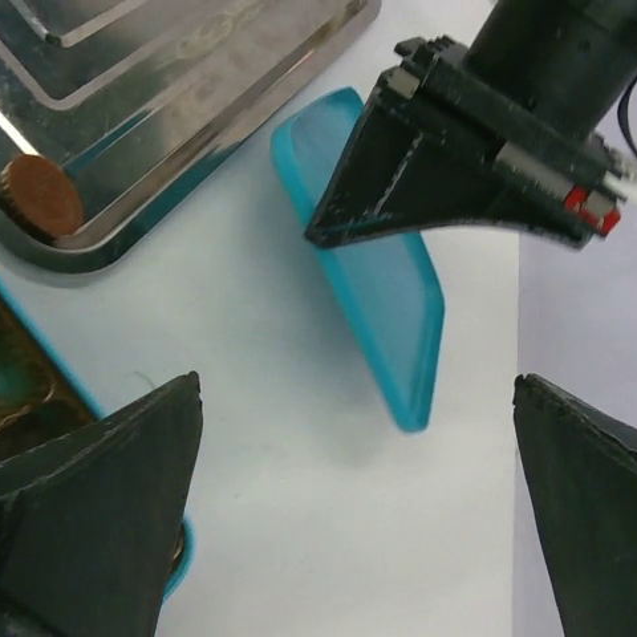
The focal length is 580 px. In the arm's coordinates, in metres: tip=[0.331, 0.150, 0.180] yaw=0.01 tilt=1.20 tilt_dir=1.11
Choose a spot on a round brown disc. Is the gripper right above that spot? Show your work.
Round brown disc: pixel (43, 195)
Spot straight below the gripper: (72, 380)
Gap right in the picture ≈ -0.022 m
Gap up in the picture ≈ 0.078 m
Picture right, in the arm's axes = (cos(yaw), sin(yaw)) = (cos(0.01), sin(0.01)) = (1.000, 0.010)
Picture up, in the arm's axes = (-sin(yaw), cos(yaw)) = (-0.010, 1.000)
Move = gap right × picture right + gap up × picture up = -0.022 × (1.000, 0.010) + 0.078 × (-0.010, 1.000) = (-0.023, 0.078) m
Target = tip + move = (0.331, 0.150) + (-0.023, 0.078) = (0.308, 0.228) m
Distance to move = √((-0.023)² + 0.078²) = 0.081 m
Lined up (within 0.02 m)? 0.081 ≥ 0.02, so no
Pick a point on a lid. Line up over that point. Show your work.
Lid: pixel (382, 278)
Spot straight below the gripper: (72, 380)
Gap right in the picture ≈ 0.152 m
Gap up in the picture ≈ 0.059 m
Picture right, in the arm's axes = (cos(yaw), sin(yaw)) = (cos(0.01), sin(0.01)) = (1.000, 0.010)
Picture up, in the arm's axes = (-sin(yaw), cos(yaw)) = (-0.010, 1.000)
Move = gap right × picture right + gap up × picture up = 0.152 × (1.000, 0.010) + 0.059 × (-0.010, 1.000) = (0.151, 0.061) m
Target = tip + move = (0.331, 0.150) + (0.151, 0.061) = (0.482, 0.211) m
Distance to move = √(0.151² + 0.061²) = 0.163 m
Lined up before moving (within 0.02 m)? 0.163 ≥ 0.02, so no
